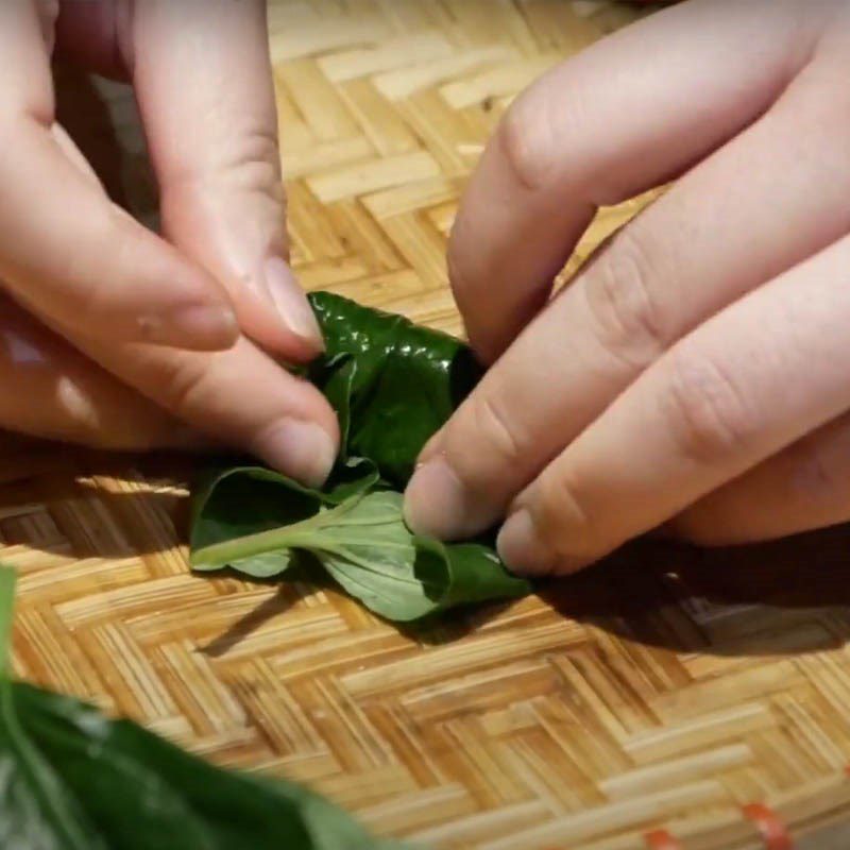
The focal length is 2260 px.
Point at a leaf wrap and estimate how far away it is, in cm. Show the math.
Position in the image: (359, 493)
Endpoints: (321, 579), (407, 321)
Span in pixels = sqrt((407 - 321)**2 + (579 - 321)**2) = 272 px
Real span ~ 3.8 cm
Distance from the camera = focal length * real span / span in pixels = 2260 * 3.8 / 272 = 31.6 cm
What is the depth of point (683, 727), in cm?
29.0
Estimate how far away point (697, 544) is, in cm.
31.8
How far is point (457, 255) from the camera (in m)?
0.319
